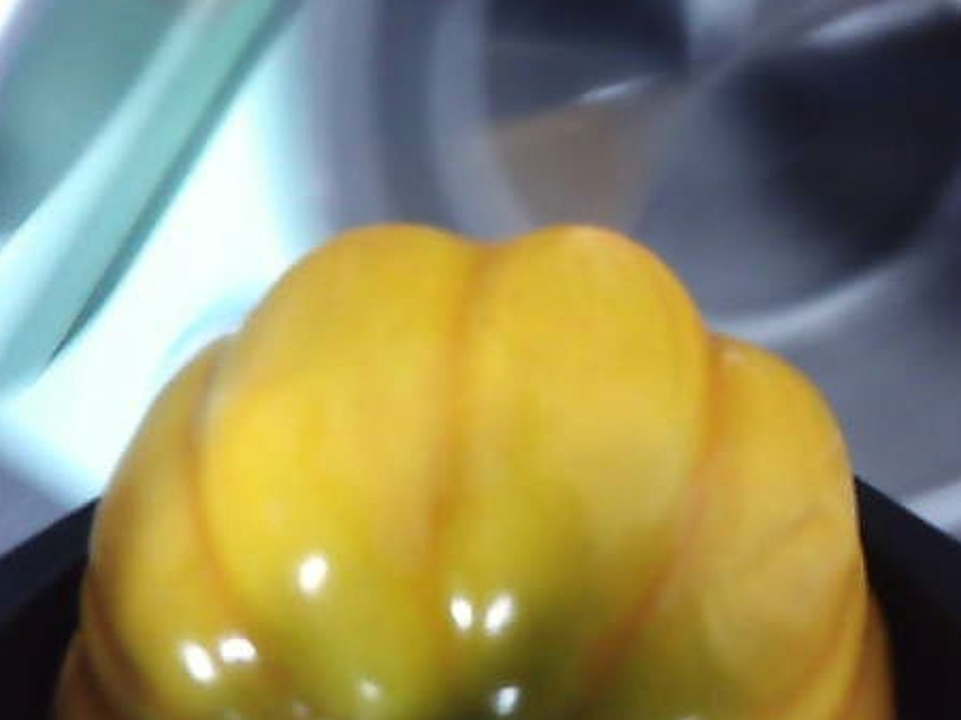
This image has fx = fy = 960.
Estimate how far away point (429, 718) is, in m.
0.071
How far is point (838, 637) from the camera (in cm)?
8.2
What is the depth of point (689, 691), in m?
0.074
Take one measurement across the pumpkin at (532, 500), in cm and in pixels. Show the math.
Real size: about 7.0 cm
Endpoints: (105, 500), (853, 500)
Size in the image = 853 - 105 = 748 px
